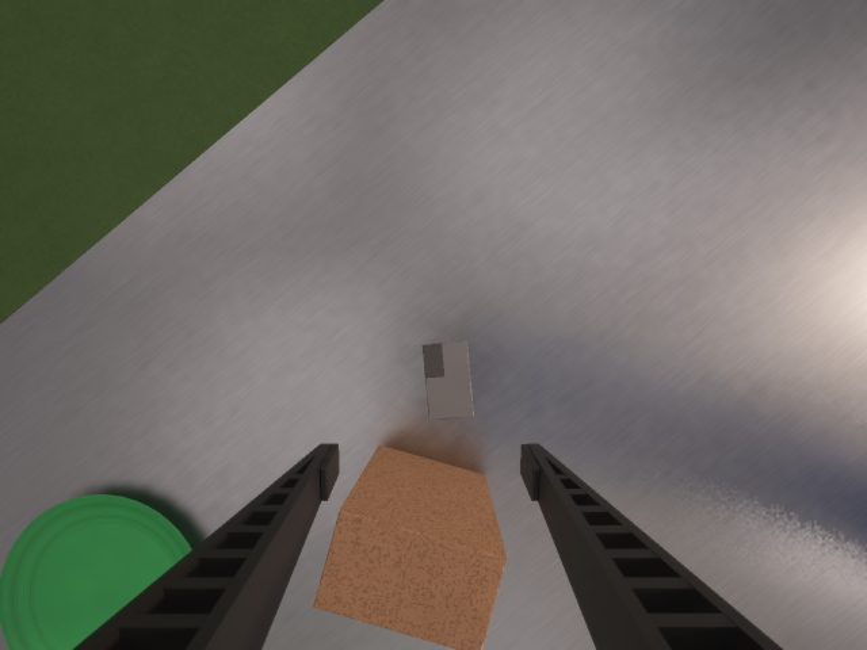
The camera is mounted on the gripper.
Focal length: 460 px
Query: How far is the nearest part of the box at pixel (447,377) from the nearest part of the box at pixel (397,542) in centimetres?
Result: 3
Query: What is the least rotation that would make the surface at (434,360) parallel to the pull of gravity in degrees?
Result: 90
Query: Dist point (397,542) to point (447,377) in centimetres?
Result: 14
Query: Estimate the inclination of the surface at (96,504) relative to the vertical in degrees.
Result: 67
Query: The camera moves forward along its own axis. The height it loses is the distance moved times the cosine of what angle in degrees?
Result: 2
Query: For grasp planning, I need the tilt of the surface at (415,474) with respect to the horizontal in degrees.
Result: 90
